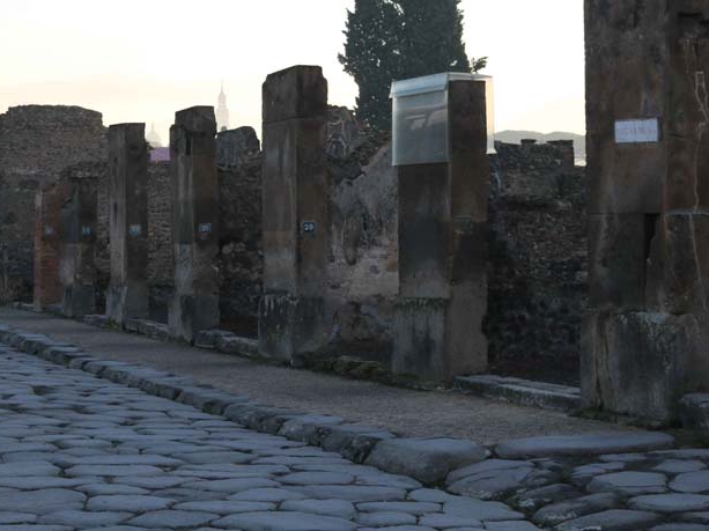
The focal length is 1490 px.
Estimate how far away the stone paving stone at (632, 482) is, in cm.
589.5
